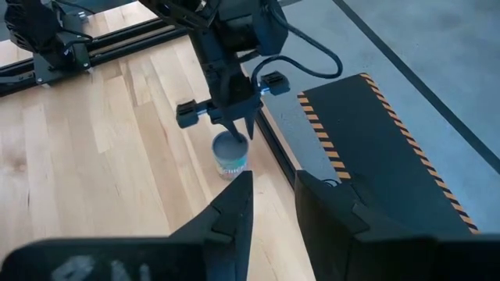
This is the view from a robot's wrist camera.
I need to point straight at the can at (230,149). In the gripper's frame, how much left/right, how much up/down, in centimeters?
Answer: Left 4.7cm / down 11.6cm.
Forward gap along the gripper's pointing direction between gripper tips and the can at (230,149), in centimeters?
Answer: 31.0cm.
